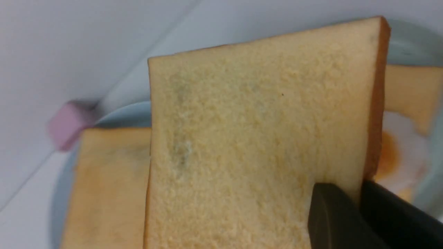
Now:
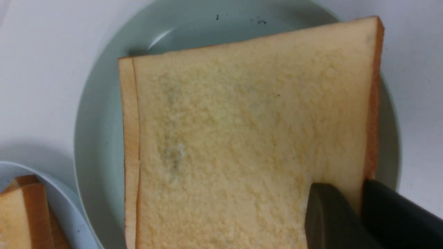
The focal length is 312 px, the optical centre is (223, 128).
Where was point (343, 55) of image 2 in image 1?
moved
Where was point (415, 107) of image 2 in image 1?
out of view
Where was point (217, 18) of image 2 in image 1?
hidden
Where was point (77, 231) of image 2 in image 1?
hidden
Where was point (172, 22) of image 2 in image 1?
hidden
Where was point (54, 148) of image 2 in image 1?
hidden
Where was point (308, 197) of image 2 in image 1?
on the gripper
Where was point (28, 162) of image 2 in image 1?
hidden
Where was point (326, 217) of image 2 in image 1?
on the gripper
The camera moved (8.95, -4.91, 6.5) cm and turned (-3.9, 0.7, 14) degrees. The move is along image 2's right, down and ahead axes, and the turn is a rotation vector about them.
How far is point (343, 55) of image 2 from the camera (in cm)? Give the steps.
In image 1: it moved, so can't triangulate
Depth ≈ 11.7 cm
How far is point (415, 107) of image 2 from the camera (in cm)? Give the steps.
In image 1: out of view, so can't triangulate
Depth ≈ 16.1 cm
